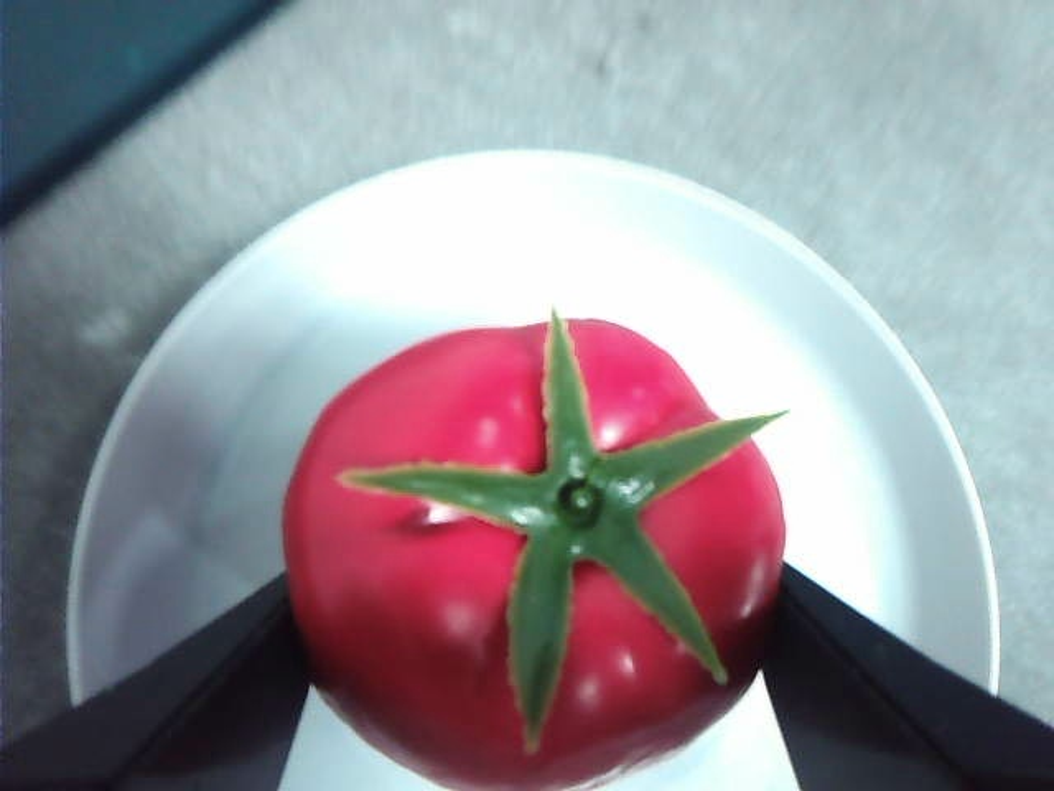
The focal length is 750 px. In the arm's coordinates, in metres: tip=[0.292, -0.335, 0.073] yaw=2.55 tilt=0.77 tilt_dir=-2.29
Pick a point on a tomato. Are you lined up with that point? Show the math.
Tomato: pixel (527, 561)
Spot straight below the gripper: (545, 576)
Error right in the picture ≈ -0.005 m
Error up in the picture ≈ -0.002 m
Picture right, in the arm's axes = (cos(yaw), sin(yaw)) = (cos(2.55), sin(2.55)) = (-0.830, 0.558)
Picture up, in the arm's axes = (-sin(yaw), cos(yaw)) = (-0.558, -0.830)
Move = error right × picture right + error up × picture up = -0.005 × (-0.830, 0.558) + (-0.002) × (-0.558, -0.830) = (0.005, -0.001) m
Target = tip + move = (0.292, -0.335) + (0.005, -0.001) = (0.297, -0.336) m
Distance to move = √(0.005² + (-0.001)²) = 0.005 m
Lined up (within 0.02 m)? 0.005 < 0.02, so yes
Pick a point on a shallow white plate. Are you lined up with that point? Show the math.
Shallow white plate: pixel (494, 248)
Spot straight below the gripper: (545, 576)
Error right in the picture ≈ -0.008 m
Error up in the picture ≈ 0.087 m
Picture right, in the arm's axes = (cos(yaw), sin(yaw)) = (cos(2.55), sin(2.55)) = (-0.830, 0.558)
Picture up, in the arm's axes = (-sin(yaw), cos(yaw)) = (-0.558, -0.830)
Move = error right × picture right + error up × picture up = -0.008 × (-0.830, 0.558) + 0.087 × (-0.558, -0.830) = (-0.042, -0.077) m
Target = tip + move = (0.292, -0.335) + (-0.042, -0.077) = (0.250, -0.412) m
Distance to move = √((-0.042)² + (-0.077)²) = 0.088 m
Lined up (within 0.02 m)? 0.088 ≥ 0.02, so no
